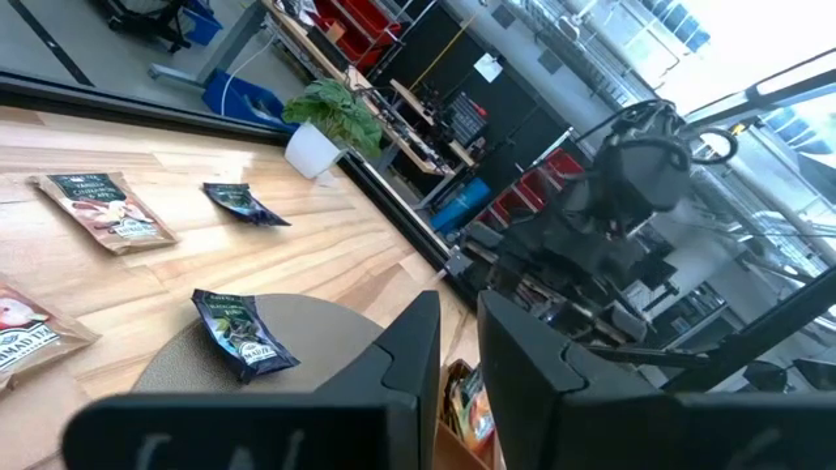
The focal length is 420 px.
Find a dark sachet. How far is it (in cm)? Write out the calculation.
Location: (230, 195)
Opposite edges: (215, 182), (278, 225)
Apparent span = sqrt((278 - 215)^2 + (225 - 182)^2) = 76 px
True span: about 7.5 cm
Distance = focal length * true span / apparent span = 420 * 7.5 / 76 = 41.4 cm
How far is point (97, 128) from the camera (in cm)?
35.4
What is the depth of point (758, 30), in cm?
287.8
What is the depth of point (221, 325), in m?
0.28
